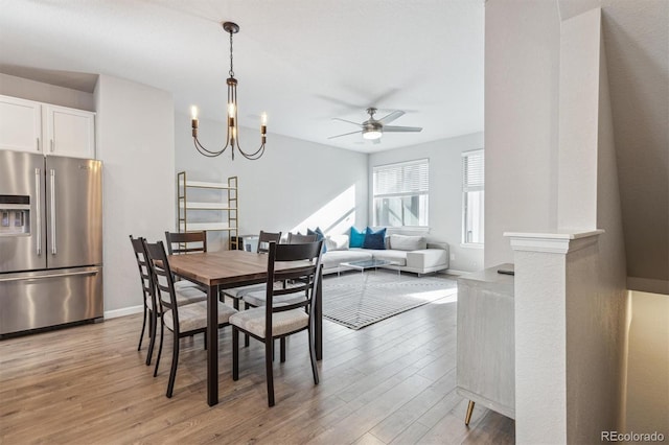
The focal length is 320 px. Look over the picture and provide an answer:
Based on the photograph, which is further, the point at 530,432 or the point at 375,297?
the point at 375,297

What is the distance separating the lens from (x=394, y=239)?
6570mm

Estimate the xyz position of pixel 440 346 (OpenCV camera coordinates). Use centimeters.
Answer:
(94, 109, 279)

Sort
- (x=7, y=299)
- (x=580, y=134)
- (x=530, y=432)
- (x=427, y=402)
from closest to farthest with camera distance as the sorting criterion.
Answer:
(x=530, y=432) < (x=580, y=134) < (x=427, y=402) < (x=7, y=299)

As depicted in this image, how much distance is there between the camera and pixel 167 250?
142 inches

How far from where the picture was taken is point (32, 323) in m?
3.06

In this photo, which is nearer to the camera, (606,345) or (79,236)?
(606,345)

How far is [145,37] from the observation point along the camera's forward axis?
2.72 meters

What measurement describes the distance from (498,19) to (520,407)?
8.41ft

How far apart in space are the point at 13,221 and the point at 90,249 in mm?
656

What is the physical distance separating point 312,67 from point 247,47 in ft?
2.25

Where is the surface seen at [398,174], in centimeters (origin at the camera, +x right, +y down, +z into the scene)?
(146, -108, 720)

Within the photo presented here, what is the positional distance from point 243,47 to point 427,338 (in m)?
3.18

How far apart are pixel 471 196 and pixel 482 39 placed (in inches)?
144

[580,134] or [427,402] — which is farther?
[427,402]

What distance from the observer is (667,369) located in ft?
7.75

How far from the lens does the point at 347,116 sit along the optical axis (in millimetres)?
4855

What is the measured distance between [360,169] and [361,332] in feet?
16.7

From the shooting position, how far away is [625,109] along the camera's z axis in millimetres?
1806

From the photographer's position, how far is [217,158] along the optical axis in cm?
522

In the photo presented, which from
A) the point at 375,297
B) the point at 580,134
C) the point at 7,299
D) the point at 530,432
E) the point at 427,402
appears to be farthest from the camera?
the point at 375,297

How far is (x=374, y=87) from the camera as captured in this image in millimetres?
3752

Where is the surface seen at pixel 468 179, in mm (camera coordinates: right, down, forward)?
(2544, -822, 5996)
